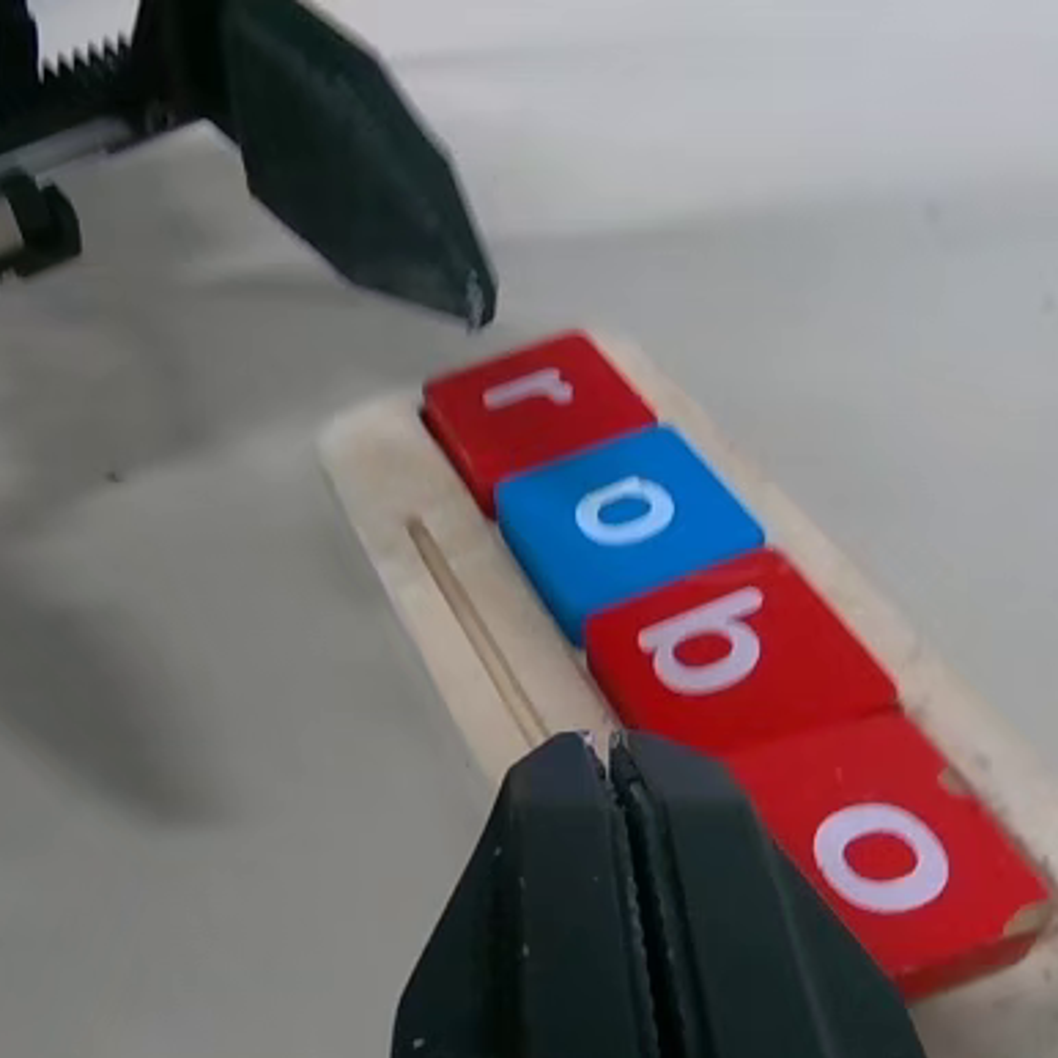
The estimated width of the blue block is 3 cm.
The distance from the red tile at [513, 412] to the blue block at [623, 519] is 3 cm.
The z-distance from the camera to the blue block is 16 cm.
